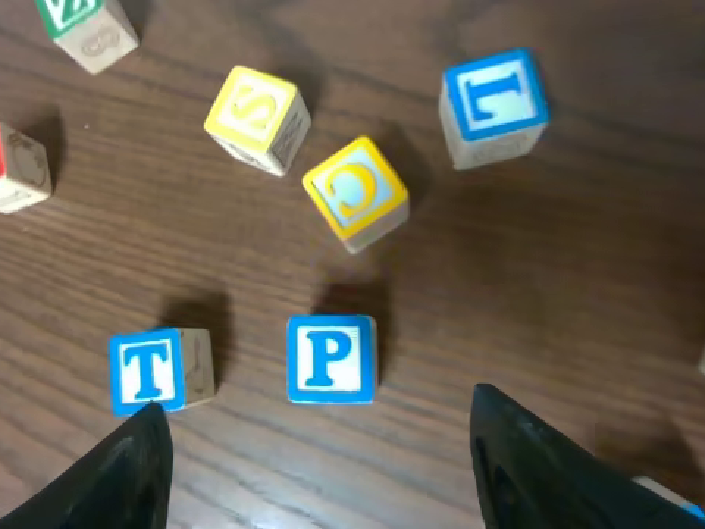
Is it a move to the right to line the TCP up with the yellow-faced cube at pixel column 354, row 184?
yep

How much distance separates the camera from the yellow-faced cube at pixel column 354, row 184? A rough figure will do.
175 mm

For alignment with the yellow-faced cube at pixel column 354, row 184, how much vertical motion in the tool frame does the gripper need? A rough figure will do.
24 mm up

